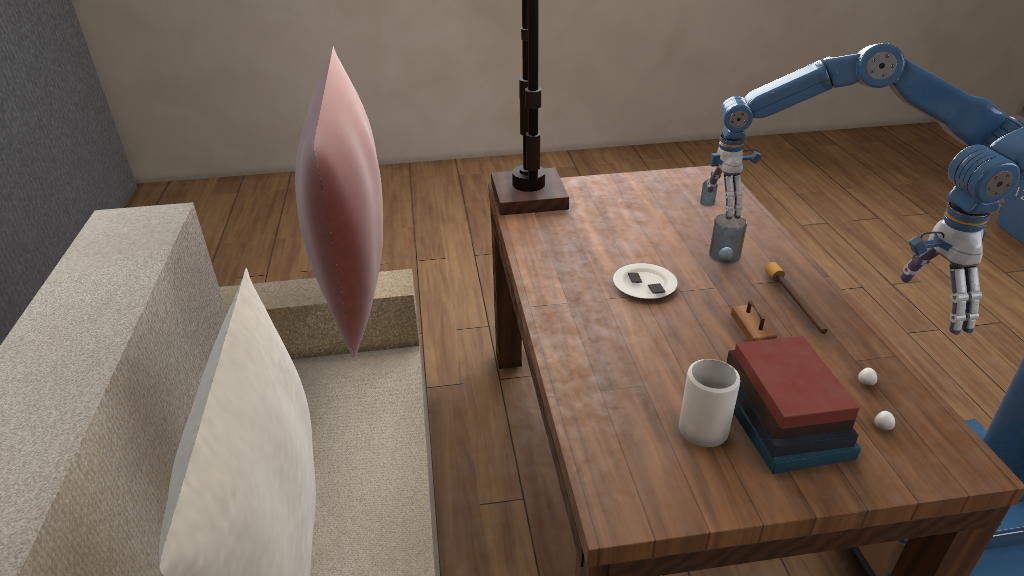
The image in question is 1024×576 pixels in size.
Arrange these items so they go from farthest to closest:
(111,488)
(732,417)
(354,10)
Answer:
(354,10), (732,417), (111,488)

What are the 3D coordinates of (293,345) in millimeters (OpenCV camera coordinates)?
(-679, 179, 2205)

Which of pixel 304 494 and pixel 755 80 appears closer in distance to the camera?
pixel 304 494

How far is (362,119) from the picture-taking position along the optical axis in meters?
1.81

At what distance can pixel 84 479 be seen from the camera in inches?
46.72

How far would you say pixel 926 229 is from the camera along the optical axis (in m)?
3.57

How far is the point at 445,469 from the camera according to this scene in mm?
2346

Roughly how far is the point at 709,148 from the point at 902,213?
1.18m

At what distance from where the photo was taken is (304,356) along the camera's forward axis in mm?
2235

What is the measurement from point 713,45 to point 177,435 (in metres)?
3.69

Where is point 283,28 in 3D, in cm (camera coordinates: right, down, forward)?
(-122.1, -138.7, 379.0)

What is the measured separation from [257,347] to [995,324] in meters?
3.00

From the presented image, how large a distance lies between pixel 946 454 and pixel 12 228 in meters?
3.23

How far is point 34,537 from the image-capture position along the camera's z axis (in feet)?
3.39

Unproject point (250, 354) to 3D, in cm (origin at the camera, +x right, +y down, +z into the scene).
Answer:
(-41.4, 10.5, 112.3)

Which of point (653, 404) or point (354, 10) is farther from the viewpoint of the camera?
point (354, 10)

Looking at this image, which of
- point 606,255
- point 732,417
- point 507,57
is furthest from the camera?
point 507,57

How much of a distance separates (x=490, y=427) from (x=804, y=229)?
2058 millimetres

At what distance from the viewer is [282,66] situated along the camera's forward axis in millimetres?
3899

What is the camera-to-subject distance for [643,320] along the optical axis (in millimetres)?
1763

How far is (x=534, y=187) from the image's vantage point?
2243 millimetres

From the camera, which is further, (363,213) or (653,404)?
(363,213)

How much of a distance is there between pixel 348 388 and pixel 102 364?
83.7 centimetres
